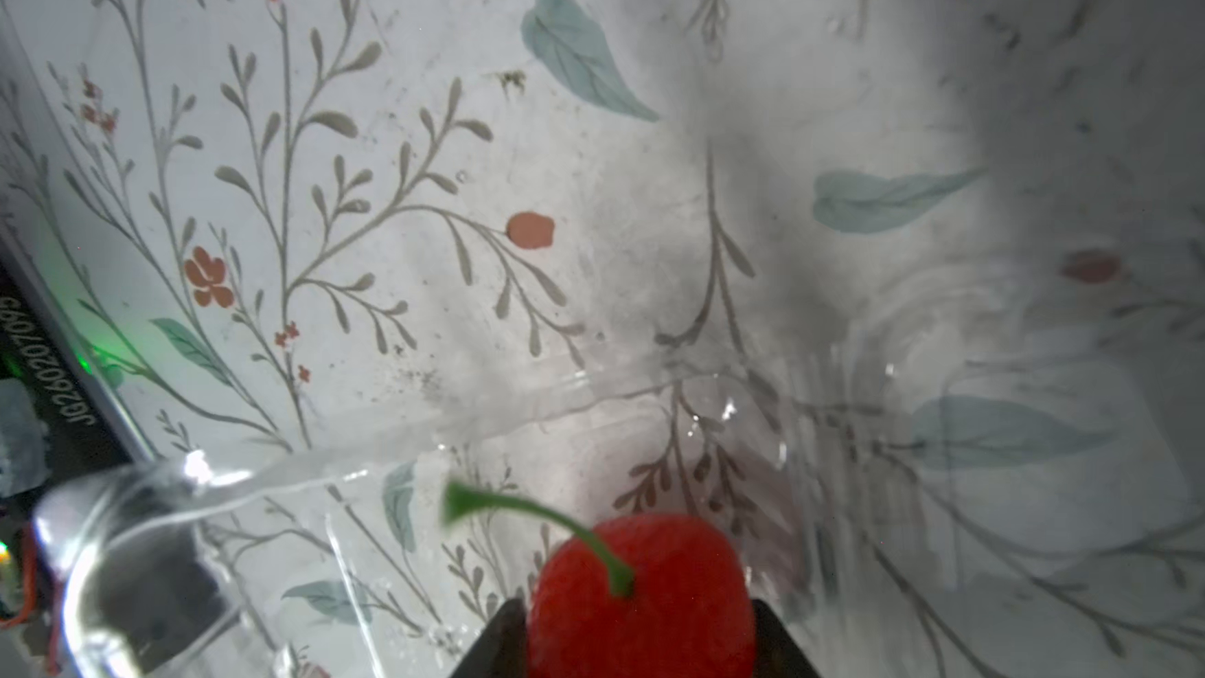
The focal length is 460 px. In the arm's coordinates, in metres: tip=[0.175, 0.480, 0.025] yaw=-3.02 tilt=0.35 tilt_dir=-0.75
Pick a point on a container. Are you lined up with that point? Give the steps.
Container: pixel (1000, 492)
Where the gripper would land: (641, 624)
Offset right in the image ≈ 0.065 m
Offset up in the image ≈ 0.029 m
Image right, in the arm's axes = (cos(yaw), sin(yaw)) = (cos(-3.02), sin(-3.02)) = (-0.993, -0.121)
Image up, in the arm's axes = (-sin(yaw), cos(yaw)) = (0.121, -0.993)
Move = offset right * image right + offset up * image up = 0.065 * (-0.993, -0.121) + 0.029 * (0.121, -0.993) = (-0.061, -0.037) m
Target = tip + move = (0.175, 0.480) + (-0.061, -0.037) = (0.114, 0.443) m
Distance to move = sqrt((-0.061)^2 + (-0.037)^2) = 0.071 m
Lined up (within 0.02 m)? 0.071 >= 0.02, so no
